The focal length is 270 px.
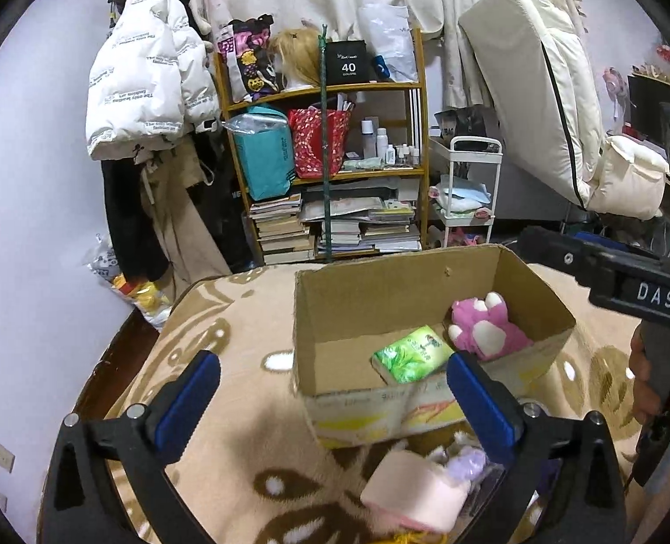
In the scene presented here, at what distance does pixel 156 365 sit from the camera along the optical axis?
33.7cm

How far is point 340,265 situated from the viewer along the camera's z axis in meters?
0.267

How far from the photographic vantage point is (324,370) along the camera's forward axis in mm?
291

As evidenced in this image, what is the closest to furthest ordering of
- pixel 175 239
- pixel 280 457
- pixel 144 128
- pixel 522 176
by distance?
pixel 280 457 < pixel 144 128 < pixel 175 239 < pixel 522 176

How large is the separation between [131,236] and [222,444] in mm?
801

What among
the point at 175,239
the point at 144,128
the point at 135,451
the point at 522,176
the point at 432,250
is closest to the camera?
the point at 135,451

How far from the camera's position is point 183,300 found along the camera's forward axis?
0.462 meters

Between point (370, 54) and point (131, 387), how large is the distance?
1.111 meters

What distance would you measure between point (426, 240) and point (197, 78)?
3.377 feet

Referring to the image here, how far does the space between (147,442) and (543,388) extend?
356 mm

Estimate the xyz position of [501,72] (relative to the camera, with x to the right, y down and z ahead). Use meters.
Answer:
(0.573, -0.688, 0.600)

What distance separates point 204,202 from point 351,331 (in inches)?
35.01

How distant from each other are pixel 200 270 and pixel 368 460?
97.9 cm

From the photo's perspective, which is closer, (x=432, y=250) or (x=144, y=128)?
(x=432, y=250)

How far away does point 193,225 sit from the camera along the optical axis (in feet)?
2.885

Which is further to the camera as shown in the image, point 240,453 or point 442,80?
point 442,80

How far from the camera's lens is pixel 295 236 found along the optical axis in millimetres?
1031

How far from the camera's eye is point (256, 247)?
1.059m

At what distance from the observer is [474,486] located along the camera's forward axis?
0.479 feet

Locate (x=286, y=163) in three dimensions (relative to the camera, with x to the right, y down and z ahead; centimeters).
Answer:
(-16.4, -37.0, 85.9)

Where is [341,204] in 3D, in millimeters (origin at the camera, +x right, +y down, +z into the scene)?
(26, -255, 1010)

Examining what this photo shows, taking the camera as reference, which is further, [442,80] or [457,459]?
[442,80]

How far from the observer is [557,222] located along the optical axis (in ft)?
3.992
